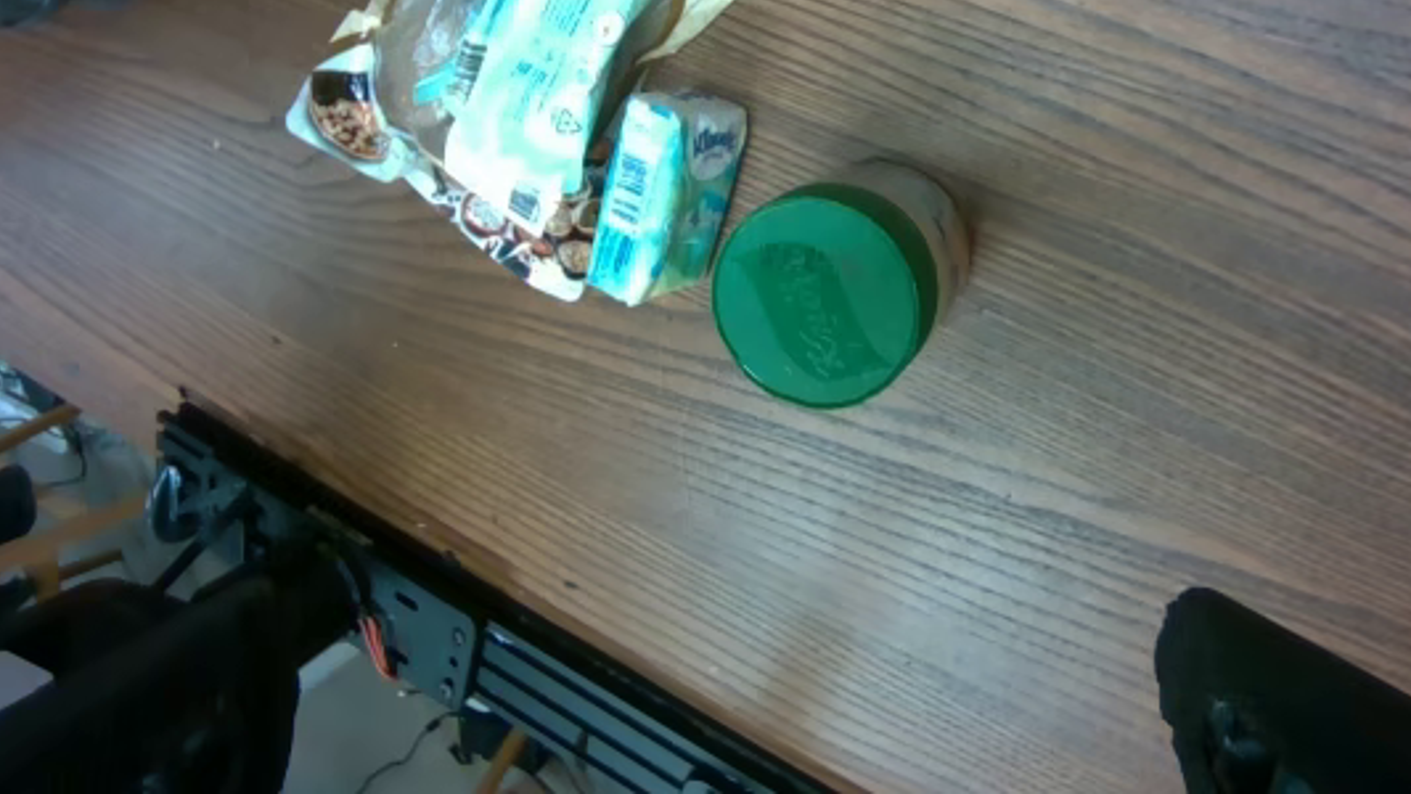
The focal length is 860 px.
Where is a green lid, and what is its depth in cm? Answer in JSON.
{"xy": [824, 292], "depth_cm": 25.1}
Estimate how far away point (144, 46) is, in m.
0.46
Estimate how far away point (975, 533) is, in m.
0.34
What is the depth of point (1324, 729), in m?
0.07
